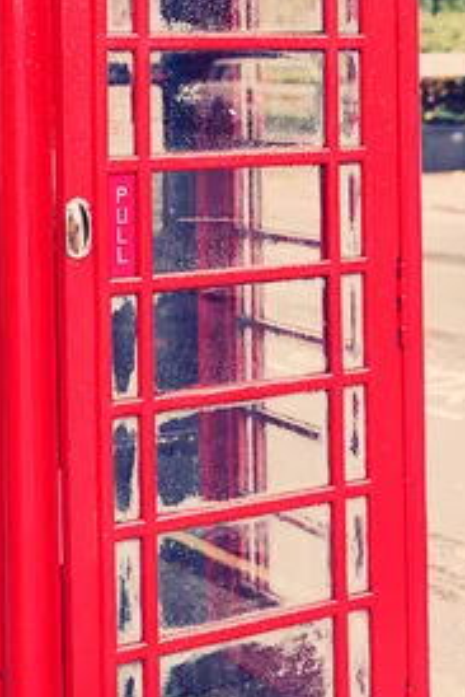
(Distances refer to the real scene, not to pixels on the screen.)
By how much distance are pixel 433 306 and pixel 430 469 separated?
5176mm

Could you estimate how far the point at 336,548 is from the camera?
10.8ft

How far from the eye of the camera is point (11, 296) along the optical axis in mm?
2876

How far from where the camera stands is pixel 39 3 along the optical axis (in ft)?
9.22

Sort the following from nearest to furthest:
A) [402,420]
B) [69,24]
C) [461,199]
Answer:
[69,24], [402,420], [461,199]

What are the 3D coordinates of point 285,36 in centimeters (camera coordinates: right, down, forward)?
(11, -62, 309)

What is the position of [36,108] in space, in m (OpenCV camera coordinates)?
(-0.36, -0.44, 2.83)

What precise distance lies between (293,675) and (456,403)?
542cm

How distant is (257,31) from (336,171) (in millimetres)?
328

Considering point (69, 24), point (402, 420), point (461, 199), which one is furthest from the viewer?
point (461, 199)

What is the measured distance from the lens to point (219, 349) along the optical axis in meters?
3.21

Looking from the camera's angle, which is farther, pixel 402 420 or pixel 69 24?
pixel 402 420

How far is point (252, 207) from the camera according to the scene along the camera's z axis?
10.9ft

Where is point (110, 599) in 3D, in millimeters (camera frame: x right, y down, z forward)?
(-232, 473, 3014)

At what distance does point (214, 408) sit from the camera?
3.19 meters

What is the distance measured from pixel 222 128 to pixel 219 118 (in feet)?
0.07

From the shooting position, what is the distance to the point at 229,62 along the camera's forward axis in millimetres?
3086

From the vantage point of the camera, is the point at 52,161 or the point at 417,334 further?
the point at 417,334

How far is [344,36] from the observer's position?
3.15 m

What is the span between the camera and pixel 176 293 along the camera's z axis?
316cm

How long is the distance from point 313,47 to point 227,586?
44.0 inches

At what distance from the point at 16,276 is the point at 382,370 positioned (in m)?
0.84
